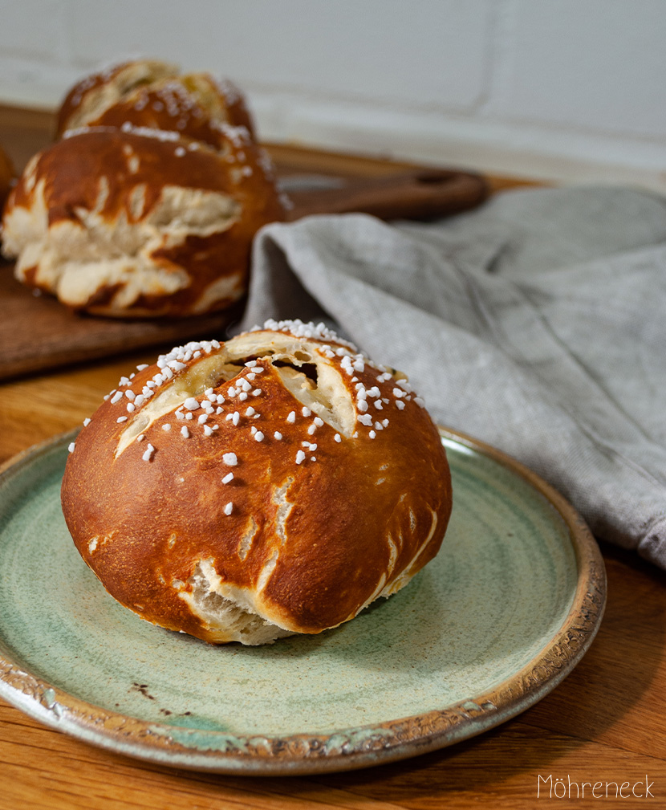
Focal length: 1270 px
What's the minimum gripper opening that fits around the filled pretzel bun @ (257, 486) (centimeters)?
10
